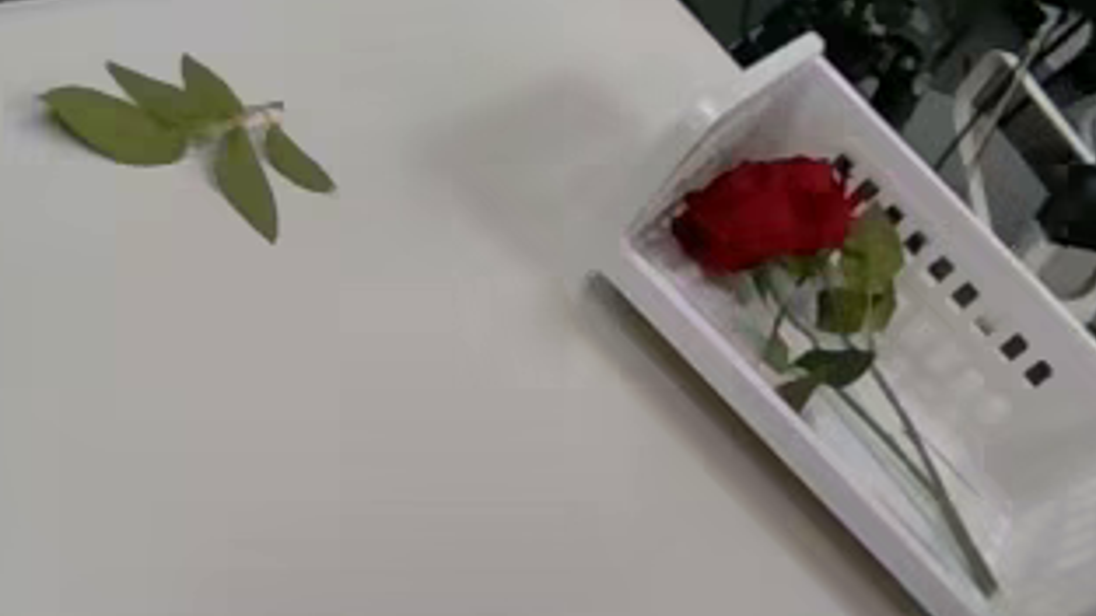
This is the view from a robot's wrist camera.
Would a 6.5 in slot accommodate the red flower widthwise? Yes
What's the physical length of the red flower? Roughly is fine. 5 in
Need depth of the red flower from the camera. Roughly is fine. 34 in
